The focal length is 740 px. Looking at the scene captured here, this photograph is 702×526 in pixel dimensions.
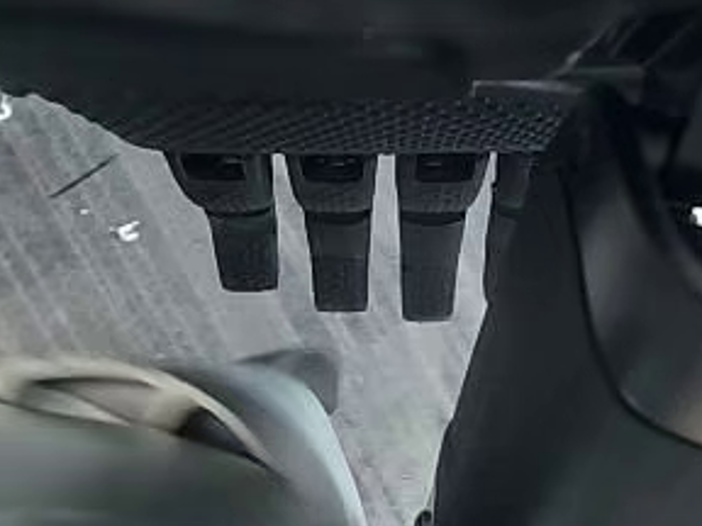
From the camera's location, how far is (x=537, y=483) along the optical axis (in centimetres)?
7.9

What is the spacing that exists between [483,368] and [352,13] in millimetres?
45

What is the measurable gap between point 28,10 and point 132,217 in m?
0.675

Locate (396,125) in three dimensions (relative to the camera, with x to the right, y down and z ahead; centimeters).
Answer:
(0.5, -1.6, 8.8)

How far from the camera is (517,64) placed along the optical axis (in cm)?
6.7

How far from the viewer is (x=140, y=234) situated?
0.714 m

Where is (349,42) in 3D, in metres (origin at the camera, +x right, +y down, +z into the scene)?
(0.000, -0.019, 0.064)

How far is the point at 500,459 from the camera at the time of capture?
0.084 meters

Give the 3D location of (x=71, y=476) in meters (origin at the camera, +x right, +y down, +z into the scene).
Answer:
(-0.055, 0.043, 0.154)

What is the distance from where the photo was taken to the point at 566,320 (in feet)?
0.238

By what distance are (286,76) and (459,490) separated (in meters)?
0.055

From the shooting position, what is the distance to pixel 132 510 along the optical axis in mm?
147

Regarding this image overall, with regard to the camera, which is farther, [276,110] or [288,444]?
[288,444]

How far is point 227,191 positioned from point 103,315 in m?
0.604

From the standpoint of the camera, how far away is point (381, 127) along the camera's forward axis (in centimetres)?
8.9

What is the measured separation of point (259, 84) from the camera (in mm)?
69

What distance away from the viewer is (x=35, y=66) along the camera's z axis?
0.068 meters

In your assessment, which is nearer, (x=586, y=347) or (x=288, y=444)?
(x=586, y=347)

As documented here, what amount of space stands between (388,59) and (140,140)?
38mm

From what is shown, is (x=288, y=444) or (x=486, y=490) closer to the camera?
(x=486, y=490)
